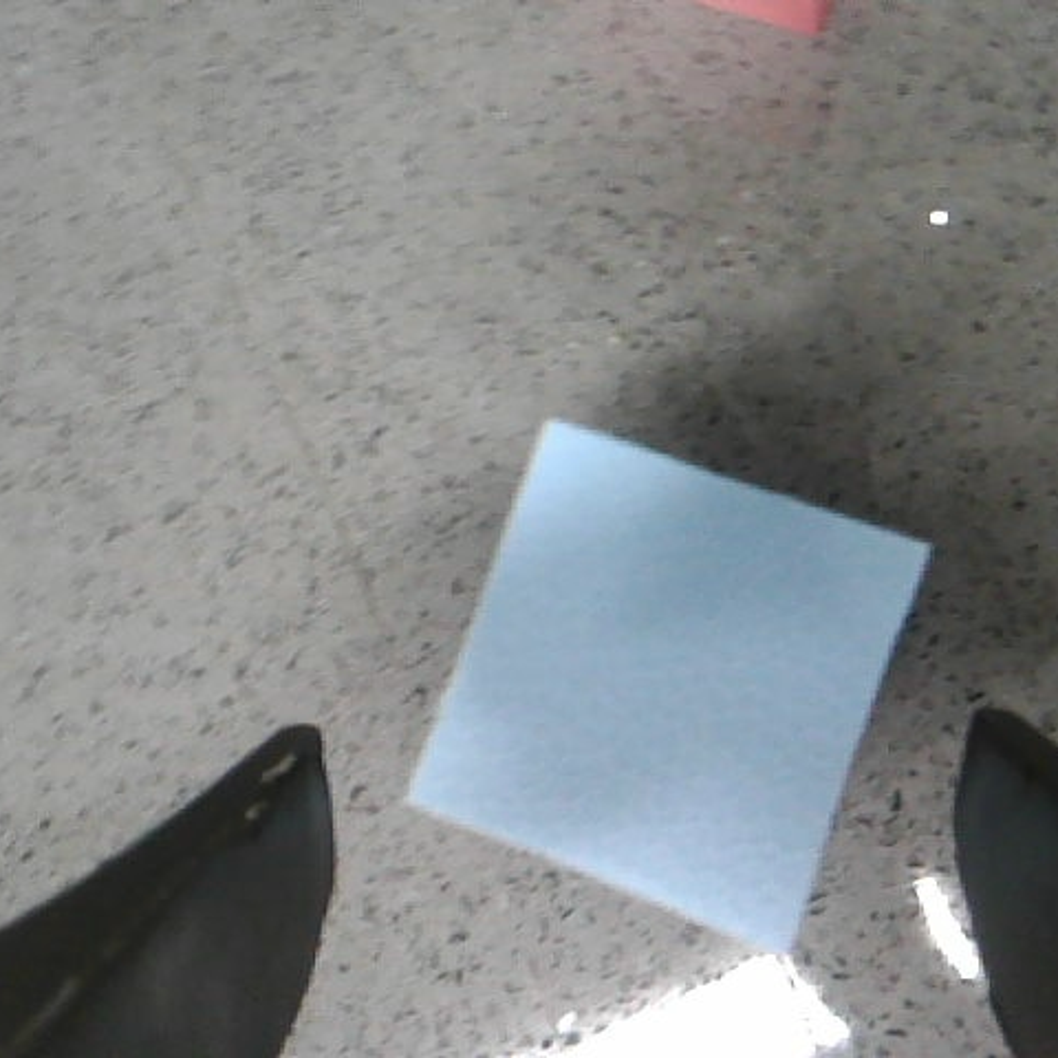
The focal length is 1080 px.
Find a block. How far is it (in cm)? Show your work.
Position in the image: (662, 688)
Opposite edges: (597, 876), (735, 483)
Apparent size = sqrt((735 - 597)**2 + (876 - 483)**2) = 417 px
Real size ~ 5.9 cm
Depth = focal length * real size / apparent size = 1080 * 5.9 / 417 = 15.3 cm
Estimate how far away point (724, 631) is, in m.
0.16
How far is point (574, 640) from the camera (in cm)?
15.9
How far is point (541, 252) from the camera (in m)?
0.23
